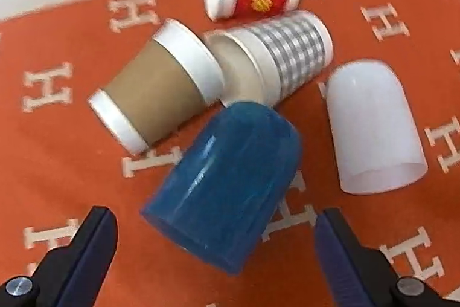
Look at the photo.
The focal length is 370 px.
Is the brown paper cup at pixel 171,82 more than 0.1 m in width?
no

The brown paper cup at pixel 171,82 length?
0.088 m

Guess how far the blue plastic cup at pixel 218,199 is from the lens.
0.217 m

